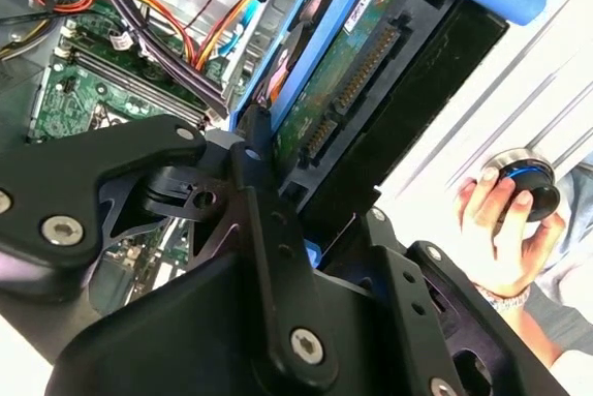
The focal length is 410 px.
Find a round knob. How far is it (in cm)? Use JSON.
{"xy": [532, 172], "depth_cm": 40.4}
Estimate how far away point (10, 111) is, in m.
0.371
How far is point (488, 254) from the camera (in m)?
0.435
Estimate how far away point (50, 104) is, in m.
0.407
